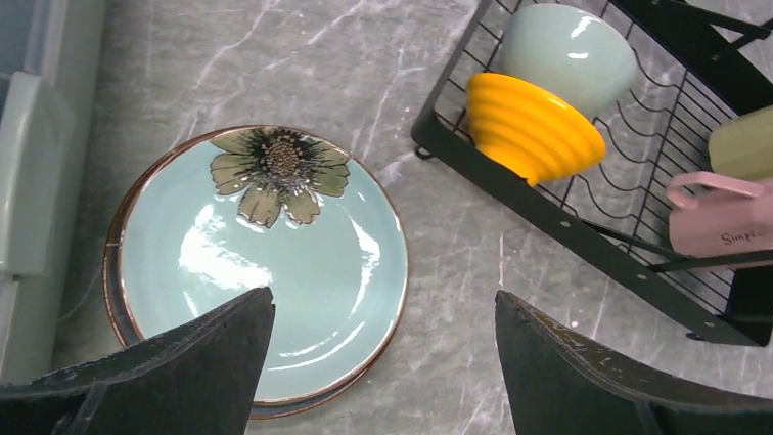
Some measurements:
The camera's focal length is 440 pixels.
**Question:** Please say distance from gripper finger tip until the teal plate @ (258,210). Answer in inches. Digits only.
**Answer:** 8.3

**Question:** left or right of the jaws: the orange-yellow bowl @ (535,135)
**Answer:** right

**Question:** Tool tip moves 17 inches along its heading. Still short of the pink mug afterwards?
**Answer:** no

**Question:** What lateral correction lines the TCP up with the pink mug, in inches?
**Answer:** 12.9 right

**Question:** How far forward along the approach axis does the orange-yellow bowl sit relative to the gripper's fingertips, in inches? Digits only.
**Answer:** 7.4

